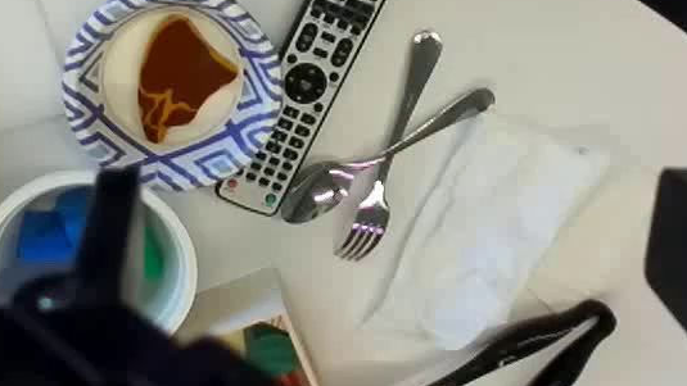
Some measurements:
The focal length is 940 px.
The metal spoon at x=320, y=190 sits 71.6 centimeters from the camera.
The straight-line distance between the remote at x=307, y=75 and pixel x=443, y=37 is 10.5 centimeters.
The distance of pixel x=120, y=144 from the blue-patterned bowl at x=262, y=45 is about 12.3 centimeters.
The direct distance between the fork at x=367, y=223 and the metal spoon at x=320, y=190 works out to 5.1 centimeters.
